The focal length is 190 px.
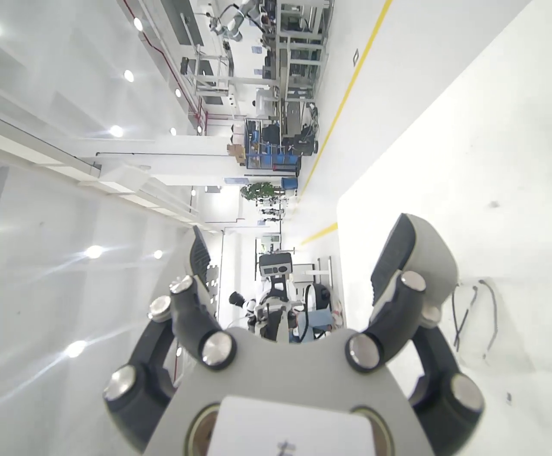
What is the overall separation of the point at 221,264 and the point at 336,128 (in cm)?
620.8

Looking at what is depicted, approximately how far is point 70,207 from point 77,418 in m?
3.815

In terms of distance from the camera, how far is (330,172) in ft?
9.876

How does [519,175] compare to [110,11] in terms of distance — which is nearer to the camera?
[519,175]

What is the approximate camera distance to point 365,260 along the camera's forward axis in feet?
1.719

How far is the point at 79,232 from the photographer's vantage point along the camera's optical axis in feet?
12.741

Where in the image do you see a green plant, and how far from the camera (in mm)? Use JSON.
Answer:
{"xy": [258, 189], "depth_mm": 5897}

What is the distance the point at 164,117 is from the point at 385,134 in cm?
654.5

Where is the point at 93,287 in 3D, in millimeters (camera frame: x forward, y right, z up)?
(3940, -4088, -1521)

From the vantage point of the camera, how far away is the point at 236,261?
710.0 cm

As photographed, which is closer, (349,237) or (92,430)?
(349,237)

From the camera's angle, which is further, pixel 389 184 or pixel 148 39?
pixel 148 39

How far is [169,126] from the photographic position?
5798 millimetres

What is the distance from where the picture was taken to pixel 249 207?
7271 mm

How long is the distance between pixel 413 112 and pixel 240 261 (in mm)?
6884

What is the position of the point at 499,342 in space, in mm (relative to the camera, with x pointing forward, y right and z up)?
(213, 230, -144)

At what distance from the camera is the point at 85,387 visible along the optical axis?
3.521 meters

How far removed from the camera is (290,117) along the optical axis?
3.827 metres
